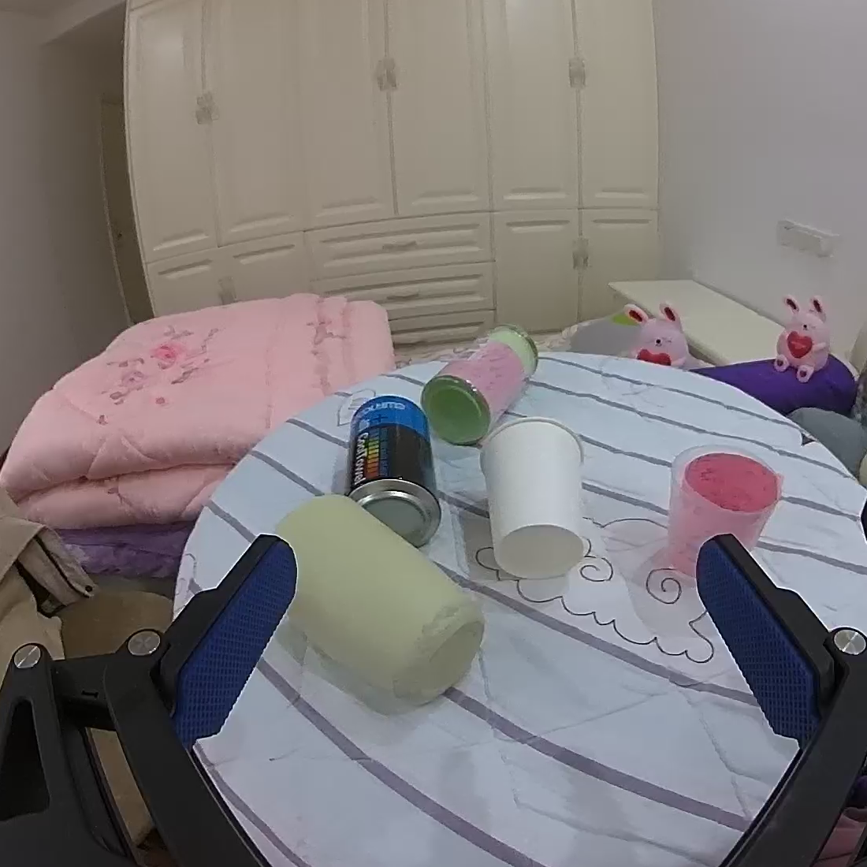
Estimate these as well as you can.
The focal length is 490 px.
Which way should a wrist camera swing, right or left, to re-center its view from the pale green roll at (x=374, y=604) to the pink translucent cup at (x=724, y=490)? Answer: right
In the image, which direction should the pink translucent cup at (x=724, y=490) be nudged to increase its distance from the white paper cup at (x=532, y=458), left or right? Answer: right
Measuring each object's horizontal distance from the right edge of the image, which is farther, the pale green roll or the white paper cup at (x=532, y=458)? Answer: the pale green roll
